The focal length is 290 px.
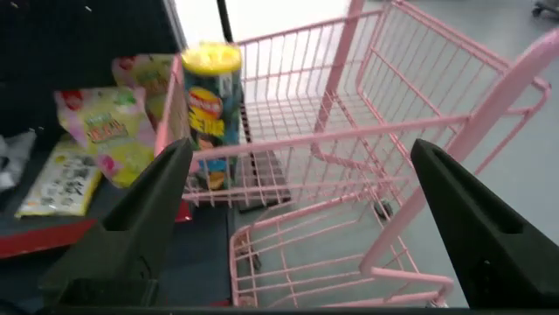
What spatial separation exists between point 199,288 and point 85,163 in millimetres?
463

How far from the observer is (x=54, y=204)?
22.04 inches

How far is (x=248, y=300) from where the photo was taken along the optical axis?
82.5cm

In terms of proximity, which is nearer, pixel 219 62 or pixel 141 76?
pixel 219 62

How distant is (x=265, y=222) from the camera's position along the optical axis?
3.340ft

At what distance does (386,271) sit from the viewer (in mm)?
602

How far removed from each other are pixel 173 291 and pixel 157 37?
26.88 inches

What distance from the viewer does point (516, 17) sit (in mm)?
2250

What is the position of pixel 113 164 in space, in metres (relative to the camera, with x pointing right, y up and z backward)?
(-0.322, -0.012, -0.561)

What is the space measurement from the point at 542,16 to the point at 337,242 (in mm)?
2522

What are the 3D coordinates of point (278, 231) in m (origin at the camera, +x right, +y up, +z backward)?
(0.003, -0.265, -1.046)

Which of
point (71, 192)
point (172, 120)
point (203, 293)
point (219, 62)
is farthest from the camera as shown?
point (203, 293)

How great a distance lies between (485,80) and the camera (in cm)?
168.3

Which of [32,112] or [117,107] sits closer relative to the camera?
[117,107]

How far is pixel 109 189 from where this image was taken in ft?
1.965

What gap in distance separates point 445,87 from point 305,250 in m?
1.289

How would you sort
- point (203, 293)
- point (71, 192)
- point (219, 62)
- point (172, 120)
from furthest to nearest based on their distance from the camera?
point (203, 293)
point (71, 192)
point (172, 120)
point (219, 62)

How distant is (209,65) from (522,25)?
110.44 inches

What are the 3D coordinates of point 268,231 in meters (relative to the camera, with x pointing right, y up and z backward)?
(-0.032, -0.266, -1.050)

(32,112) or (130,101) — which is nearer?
(130,101)

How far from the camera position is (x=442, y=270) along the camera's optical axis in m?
0.936

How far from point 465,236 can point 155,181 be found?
0.102 m

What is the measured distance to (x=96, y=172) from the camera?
24.01 inches
